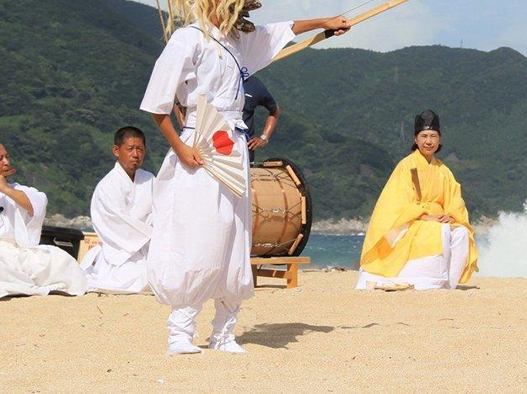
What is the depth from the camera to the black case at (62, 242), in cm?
1093.8
